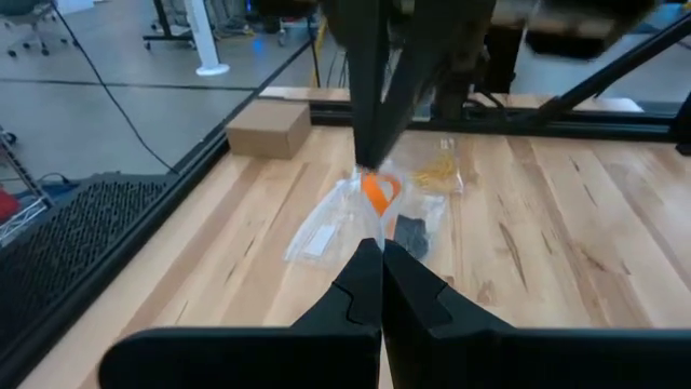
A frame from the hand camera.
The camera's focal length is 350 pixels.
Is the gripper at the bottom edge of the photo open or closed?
It looks closed.
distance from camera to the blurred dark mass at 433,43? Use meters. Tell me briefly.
Somewhere near 0.139m.
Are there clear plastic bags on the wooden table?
Yes, there are.
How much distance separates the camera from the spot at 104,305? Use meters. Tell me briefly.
Roughly 0.350m.
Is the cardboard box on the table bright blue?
No, the box is plain brown.
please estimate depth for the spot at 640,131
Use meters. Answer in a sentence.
It's about 0.555m away.
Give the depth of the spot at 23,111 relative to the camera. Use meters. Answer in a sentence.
It's 2.774m away.
